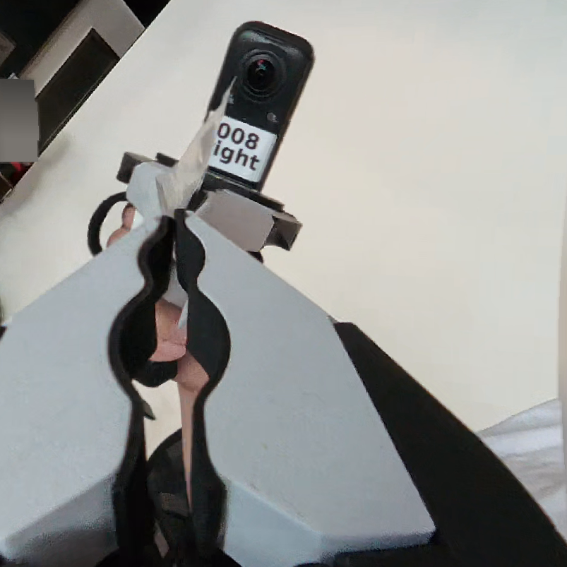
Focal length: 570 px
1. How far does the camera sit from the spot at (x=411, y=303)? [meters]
2.140 meters.
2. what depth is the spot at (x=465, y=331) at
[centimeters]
204.8 centimeters.
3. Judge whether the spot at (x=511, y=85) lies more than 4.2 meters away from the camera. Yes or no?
No.
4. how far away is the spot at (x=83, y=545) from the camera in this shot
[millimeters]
68 millimeters.
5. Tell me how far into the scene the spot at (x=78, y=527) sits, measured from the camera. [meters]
0.066 meters.
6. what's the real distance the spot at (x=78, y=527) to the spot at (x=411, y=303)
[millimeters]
2123 millimeters.
